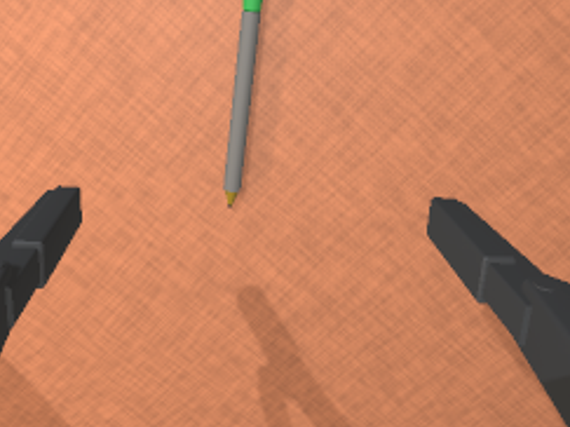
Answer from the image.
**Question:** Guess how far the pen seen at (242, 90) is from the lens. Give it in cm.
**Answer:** Roughly 27.9 centimeters from the viewpoint.

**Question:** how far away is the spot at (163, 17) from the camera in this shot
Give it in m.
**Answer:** The depth is 0.270 meters.

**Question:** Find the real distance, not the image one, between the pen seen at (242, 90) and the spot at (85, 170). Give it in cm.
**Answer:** 9.7 centimeters or so.

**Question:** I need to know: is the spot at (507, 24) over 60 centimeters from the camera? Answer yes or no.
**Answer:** No

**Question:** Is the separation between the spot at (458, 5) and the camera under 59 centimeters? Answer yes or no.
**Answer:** Yes

